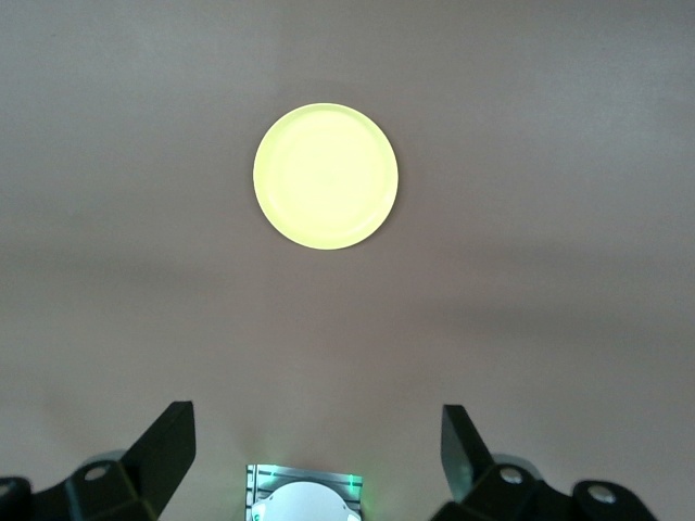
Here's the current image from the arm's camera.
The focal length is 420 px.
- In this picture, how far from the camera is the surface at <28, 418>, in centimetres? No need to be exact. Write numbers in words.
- Sixty-nine centimetres
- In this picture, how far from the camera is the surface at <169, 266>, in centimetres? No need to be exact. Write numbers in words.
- Sixty centimetres
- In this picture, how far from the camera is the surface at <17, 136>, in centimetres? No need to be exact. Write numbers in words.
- Fifty-five centimetres
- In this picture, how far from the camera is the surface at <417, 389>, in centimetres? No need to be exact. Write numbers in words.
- Sixty-four centimetres
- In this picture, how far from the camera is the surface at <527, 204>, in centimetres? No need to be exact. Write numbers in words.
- Fifty-five centimetres
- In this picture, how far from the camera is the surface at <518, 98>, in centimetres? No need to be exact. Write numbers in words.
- Fifty-one centimetres
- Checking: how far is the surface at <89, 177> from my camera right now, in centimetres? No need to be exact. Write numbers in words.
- Fifty-six centimetres
